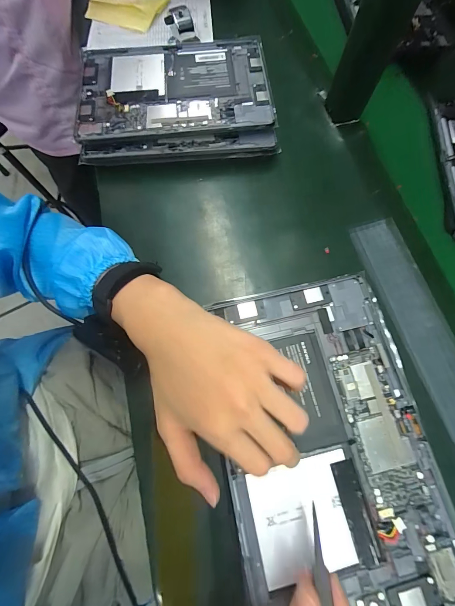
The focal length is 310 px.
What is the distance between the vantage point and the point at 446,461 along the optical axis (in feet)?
1.022

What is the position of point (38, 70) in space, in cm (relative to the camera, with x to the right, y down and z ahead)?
(-33.5, -42.2, 51.1)

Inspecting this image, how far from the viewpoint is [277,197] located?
38.6 centimetres

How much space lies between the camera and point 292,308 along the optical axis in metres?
0.297

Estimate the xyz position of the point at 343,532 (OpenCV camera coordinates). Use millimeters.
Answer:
(91, 170, 255)

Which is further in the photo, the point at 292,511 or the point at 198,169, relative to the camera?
the point at 198,169

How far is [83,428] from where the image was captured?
43.4 cm

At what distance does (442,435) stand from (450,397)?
0.040 m

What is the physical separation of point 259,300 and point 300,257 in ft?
0.368

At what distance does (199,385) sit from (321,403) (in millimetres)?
121

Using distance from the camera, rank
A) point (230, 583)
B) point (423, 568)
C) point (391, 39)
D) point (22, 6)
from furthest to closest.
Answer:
point (22, 6)
point (391, 39)
point (230, 583)
point (423, 568)

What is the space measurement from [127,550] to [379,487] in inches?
11.40

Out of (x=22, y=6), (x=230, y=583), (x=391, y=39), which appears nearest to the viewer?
(x=230, y=583)

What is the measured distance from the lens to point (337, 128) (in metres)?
0.411

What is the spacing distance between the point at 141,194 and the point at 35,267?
15.8 cm

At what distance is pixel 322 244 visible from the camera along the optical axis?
14.82 inches

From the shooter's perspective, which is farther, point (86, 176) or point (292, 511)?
point (86, 176)

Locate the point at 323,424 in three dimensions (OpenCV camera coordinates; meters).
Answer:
(0.084, 0.099, 0.273)

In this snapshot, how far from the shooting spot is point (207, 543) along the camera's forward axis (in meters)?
0.308

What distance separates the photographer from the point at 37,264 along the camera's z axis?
325mm

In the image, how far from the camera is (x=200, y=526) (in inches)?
12.31

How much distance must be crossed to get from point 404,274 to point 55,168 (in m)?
0.917

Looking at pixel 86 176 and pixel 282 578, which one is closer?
pixel 282 578
